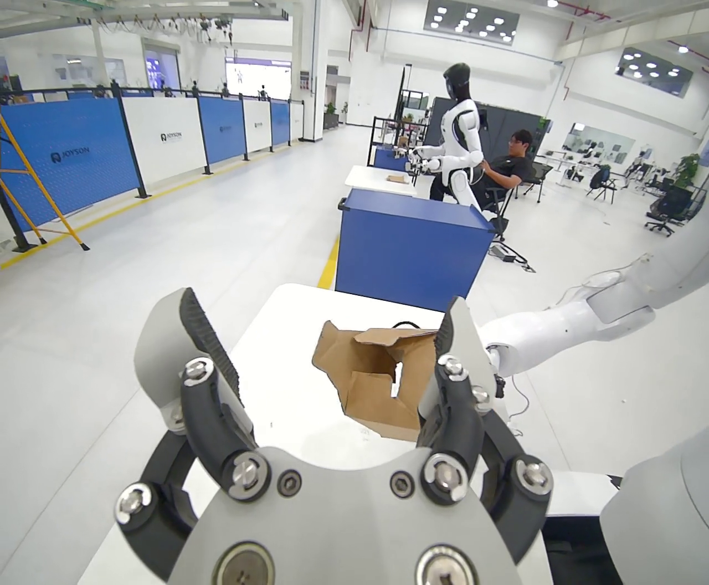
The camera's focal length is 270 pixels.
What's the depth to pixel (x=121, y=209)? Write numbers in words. nine feet
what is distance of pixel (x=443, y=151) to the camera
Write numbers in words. seven feet
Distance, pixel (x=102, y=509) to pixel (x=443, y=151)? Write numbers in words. ten feet
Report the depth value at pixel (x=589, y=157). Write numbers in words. nineteen feet
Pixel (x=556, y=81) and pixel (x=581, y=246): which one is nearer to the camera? pixel (x=581, y=246)
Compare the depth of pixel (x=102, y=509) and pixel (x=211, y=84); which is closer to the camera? pixel (x=102, y=509)
